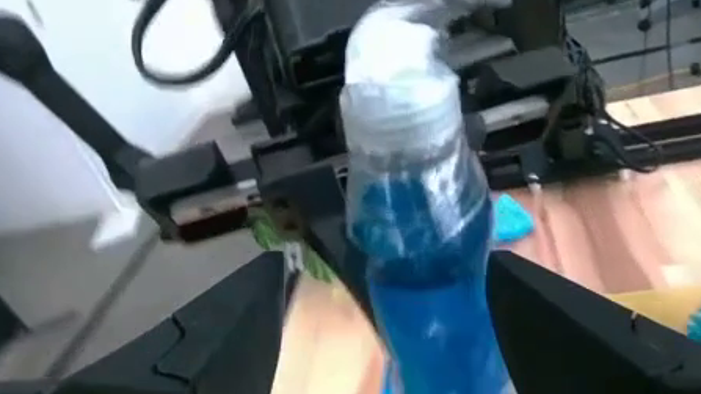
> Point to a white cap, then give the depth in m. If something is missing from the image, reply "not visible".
(394, 57), 0.13 metres
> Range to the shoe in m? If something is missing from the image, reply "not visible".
not visible
